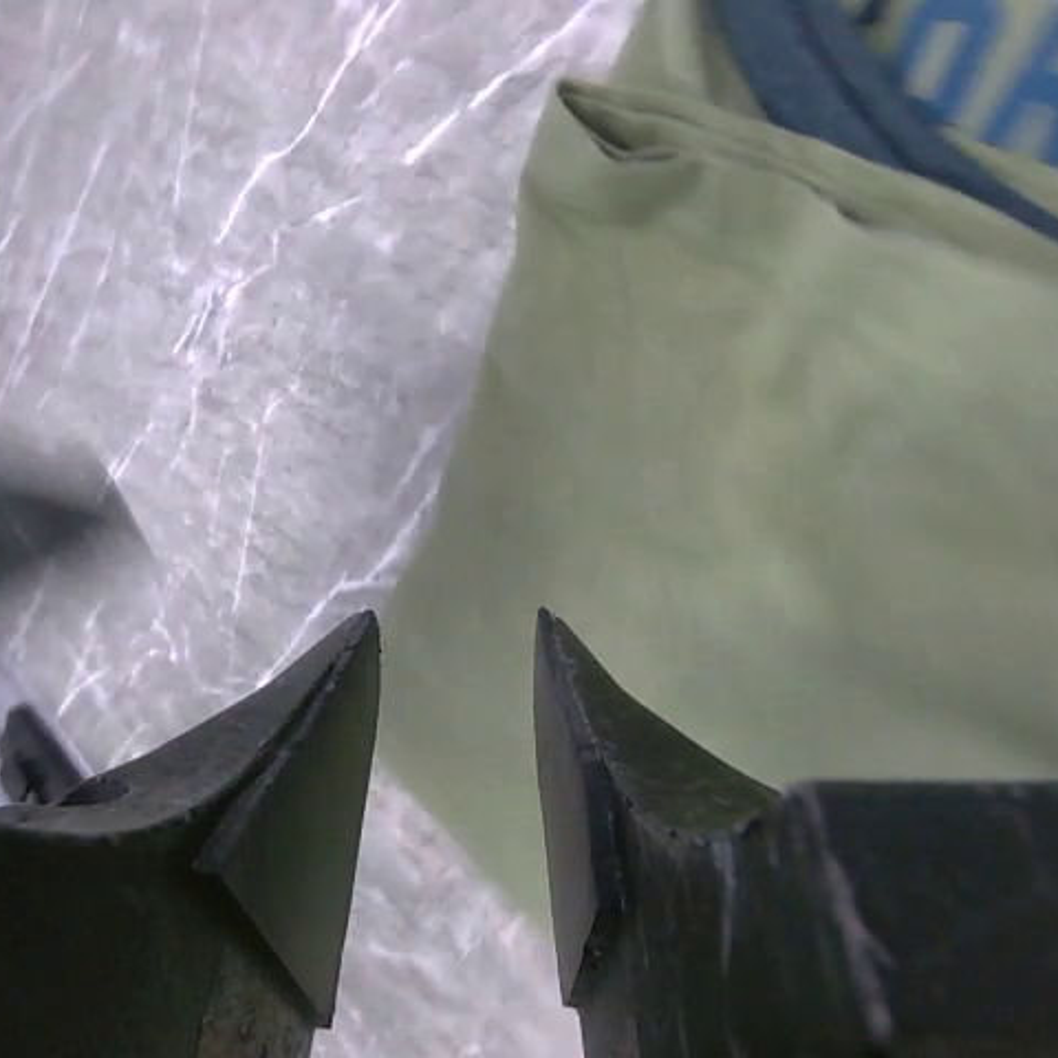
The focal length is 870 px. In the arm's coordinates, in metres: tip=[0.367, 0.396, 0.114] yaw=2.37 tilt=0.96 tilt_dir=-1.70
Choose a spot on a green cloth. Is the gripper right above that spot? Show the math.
Green cloth: pixel (816, 435)
Where the gripper would land: (723, 548)
Offset right in the image ≈ 0.022 m
Offset up in the image ≈ 0.030 m
Image right, in the arm's axes = (cos(yaw), sin(yaw)) = (cos(2.37), sin(2.37)) = (-0.717, 0.697)
Image up, in the arm's axes = (-sin(yaw), cos(yaw)) = (-0.697, -0.717)
Move = offset right × image right + offset up × image up = 0.022 × (-0.717, 0.697) + 0.030 × (-0.697, -0.717) = (-0.037, -0.006) m
Target = tip + move = (0.367, 0.396) + (-0.037, -0.006) = (0.330, 0.390) m
Distance to move = √((-0.037)² + (-0.006)²) = 0.037 m
Lined up (within 0.02 m)? 0.037 ≥ 0.02, so no
